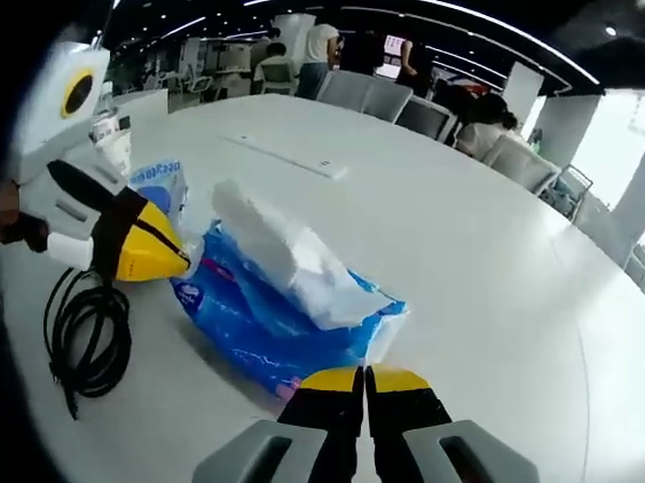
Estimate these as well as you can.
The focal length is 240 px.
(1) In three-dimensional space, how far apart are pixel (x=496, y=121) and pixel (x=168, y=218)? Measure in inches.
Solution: 49.8 in
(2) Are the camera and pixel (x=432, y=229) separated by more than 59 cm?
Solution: Nope.
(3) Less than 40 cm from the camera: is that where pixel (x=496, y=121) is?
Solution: Nope.
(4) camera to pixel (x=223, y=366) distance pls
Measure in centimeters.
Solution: Looks like 14.8 cm.
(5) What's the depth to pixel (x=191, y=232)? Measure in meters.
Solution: Its depth is about 0.246 m.
